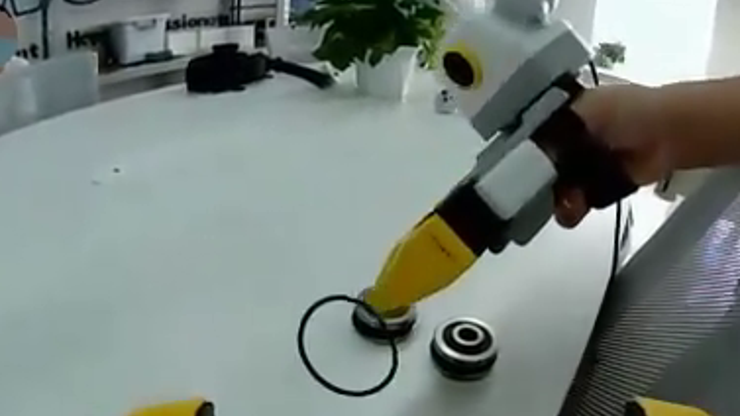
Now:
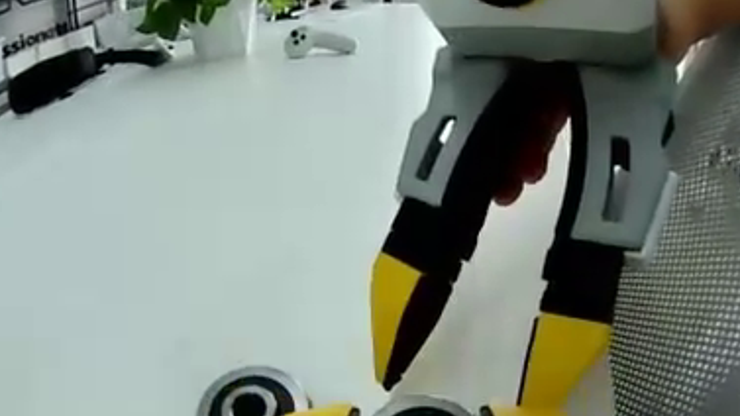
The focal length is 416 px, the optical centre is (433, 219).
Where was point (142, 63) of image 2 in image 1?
[309, 80]
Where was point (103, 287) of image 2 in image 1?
[291, 232]
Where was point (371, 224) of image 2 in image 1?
hidden
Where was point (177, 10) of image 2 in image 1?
[350, 48]
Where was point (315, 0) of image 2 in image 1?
hidden
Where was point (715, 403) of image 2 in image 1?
[641, 382]
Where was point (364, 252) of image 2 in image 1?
hidden
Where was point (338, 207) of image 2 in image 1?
hidden
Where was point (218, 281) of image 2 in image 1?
[372, 247]
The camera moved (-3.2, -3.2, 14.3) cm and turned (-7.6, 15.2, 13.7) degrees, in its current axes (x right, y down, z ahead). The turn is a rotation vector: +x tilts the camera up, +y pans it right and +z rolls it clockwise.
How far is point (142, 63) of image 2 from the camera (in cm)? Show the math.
Match in image 1: (309, 80)
Lens distortion: too large to triangulate
Estimated depth ~ 73.4 cm
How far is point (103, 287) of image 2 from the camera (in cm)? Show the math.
Match in image 1: (291, 232)
Lens distortion: too large to triangulate
Estimated depth ~ 18.3 cm
